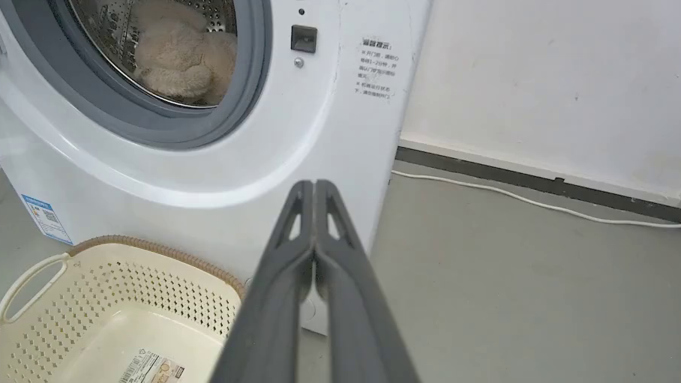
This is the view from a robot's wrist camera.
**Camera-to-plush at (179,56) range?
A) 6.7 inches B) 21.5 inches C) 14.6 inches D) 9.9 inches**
B

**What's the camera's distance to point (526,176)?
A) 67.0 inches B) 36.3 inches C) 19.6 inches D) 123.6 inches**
B

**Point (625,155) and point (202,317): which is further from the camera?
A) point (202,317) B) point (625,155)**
B

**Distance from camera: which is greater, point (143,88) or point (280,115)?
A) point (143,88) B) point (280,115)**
A

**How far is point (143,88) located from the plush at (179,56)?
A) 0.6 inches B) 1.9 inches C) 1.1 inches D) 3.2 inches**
D

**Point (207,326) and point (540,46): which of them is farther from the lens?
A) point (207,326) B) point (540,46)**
B

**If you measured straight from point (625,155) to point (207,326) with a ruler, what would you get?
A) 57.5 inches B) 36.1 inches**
B

